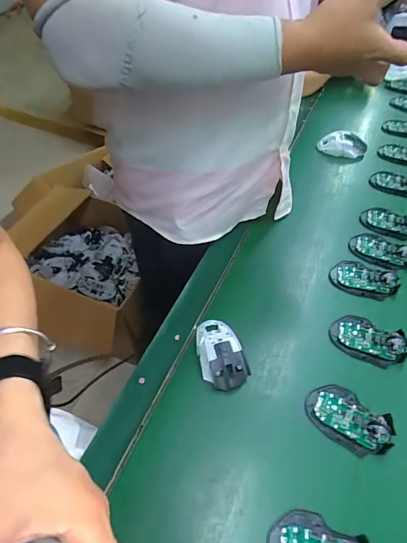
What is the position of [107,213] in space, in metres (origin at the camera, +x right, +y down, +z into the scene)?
(-0.353, -0.213, 1.341)

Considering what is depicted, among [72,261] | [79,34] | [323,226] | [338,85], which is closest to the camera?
[79,34]

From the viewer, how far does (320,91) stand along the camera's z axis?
3.595 feet

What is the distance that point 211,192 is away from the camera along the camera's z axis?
61.9 centimetres

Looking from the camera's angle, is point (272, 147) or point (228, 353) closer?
point (228, 353)

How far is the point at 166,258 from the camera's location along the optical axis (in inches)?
28.87

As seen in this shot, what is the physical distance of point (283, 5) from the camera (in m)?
0.553

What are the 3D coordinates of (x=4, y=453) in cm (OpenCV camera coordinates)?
(-10.9, 10.0, 20.0)

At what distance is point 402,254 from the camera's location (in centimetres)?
68.2

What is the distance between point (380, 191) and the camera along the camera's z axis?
2.705 ft

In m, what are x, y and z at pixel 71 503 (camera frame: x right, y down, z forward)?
(-0.072, 0.126, 0.198)

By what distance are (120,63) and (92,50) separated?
0.031 metres

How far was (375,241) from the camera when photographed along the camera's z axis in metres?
0.719

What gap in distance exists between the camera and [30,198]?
160.8cm

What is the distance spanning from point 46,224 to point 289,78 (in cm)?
145.2

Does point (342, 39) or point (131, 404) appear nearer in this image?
point (342, 39)

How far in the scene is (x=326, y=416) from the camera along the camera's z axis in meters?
0.507

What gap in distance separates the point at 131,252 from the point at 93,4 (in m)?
0.935

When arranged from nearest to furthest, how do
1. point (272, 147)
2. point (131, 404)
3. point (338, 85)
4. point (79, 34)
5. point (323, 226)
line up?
point (79, 34) < point (131, 404) < point (272, 147) < point (323, 226) < point (338, 85)

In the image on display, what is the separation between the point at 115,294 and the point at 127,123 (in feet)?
2.315

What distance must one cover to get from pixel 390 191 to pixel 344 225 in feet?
0.546

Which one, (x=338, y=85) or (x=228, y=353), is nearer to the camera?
(x=228, y=353)

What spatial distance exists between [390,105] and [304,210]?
0.555 meters
